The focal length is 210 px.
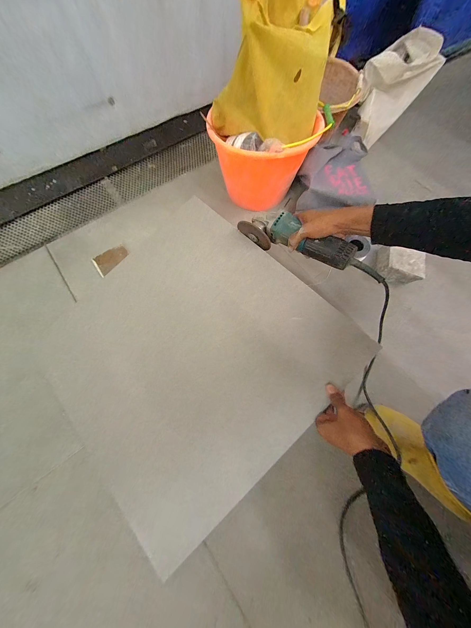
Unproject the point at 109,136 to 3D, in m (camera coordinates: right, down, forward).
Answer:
(-0.410, -0.582, 0.673)

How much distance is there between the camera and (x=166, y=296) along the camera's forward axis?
0.513 meters

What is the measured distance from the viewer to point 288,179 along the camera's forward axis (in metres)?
0.611

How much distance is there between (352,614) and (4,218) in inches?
52.93

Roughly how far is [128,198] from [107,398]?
2.219 feet

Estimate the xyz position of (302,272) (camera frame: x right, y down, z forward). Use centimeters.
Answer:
(20.9, -12.7, 63.8)

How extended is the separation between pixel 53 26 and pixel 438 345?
3.980ft

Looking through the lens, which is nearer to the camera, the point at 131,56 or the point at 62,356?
the point at 62,356

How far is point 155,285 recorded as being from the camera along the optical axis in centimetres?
52.6

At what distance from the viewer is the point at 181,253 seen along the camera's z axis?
0.535 meters

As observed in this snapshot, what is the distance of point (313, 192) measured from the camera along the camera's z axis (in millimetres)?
596

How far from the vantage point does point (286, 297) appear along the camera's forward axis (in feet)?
1.535

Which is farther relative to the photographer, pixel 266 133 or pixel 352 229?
pixel 266 133

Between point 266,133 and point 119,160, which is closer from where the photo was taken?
point 266,133

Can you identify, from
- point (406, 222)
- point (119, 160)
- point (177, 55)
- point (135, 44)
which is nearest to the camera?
point (406, 222)

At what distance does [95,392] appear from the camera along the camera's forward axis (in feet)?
1.585

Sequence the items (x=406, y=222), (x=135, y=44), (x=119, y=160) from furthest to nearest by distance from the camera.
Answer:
(x=119, y=160), (x=135, y=44), (x=406, y=222)

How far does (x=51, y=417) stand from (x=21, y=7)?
88.0 cm

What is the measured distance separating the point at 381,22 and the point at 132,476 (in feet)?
5.755

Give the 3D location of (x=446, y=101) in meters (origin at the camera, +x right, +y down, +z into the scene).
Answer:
(0.821, -0.829, 0.803)

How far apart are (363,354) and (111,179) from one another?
972mm

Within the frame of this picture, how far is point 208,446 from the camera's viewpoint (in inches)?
16.77

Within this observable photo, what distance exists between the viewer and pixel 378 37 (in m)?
0.886
